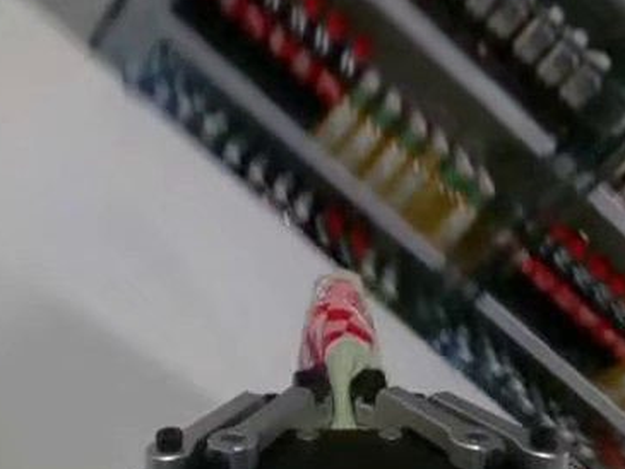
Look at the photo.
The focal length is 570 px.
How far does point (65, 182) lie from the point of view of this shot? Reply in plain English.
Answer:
The z-distance from the camera to point (65, 182) is 40.3 centimeters.
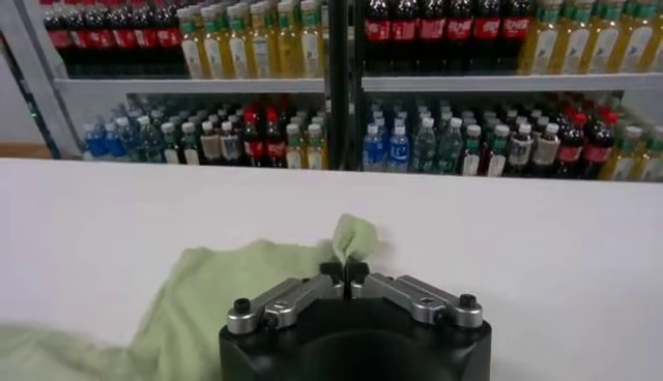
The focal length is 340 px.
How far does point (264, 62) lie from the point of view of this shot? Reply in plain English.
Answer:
The z-distance from the camera to point (264, 62) is 100.0 centimeters.
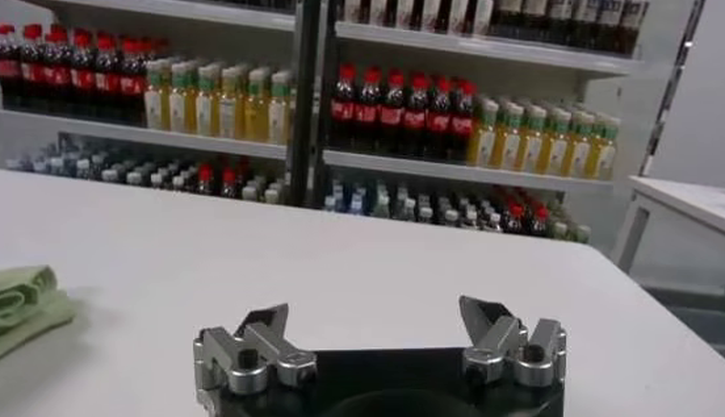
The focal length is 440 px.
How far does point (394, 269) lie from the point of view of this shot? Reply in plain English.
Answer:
The z-distance from the camera to point (394, 269) is 46.8 centimeters.
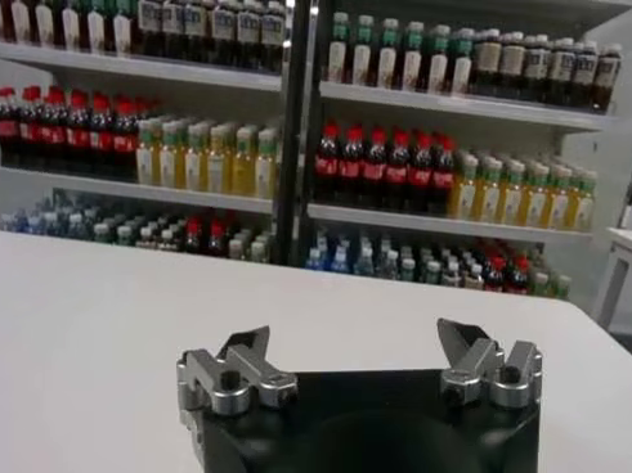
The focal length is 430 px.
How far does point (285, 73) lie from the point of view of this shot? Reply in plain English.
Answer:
The z-distance from the camera to point (285, 73) is 112.9 centimeters.
